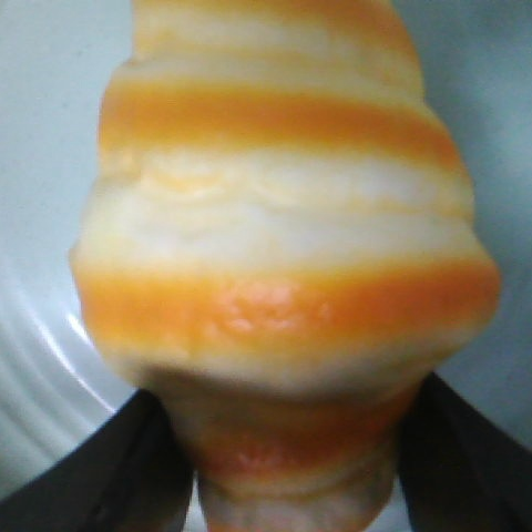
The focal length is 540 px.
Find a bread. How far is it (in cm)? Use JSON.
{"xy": [280, 263], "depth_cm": 7.7}
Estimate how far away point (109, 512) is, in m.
0.067
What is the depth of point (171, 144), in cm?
8.2
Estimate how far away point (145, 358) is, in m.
0.084
